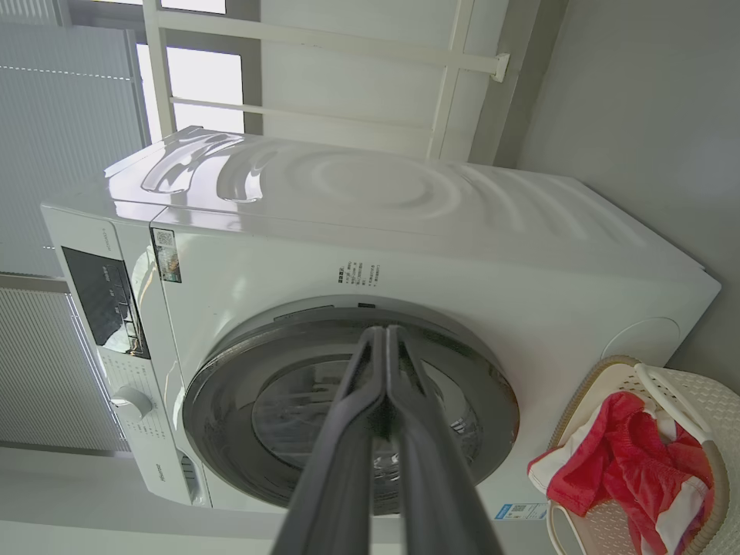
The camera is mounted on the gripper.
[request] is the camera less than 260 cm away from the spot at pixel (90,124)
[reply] Yes.
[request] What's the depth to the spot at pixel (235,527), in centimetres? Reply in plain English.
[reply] The spot at pixel (235,527) has a depth from the camera of 172.3 cm.
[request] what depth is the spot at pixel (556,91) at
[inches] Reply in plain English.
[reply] The distance from the camera to the spot at pixel (556,91) is 36.5 in.
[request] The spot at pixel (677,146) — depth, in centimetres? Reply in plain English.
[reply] The spot at pixel (677,146) lies at roughly 56.2 cm from the camera.
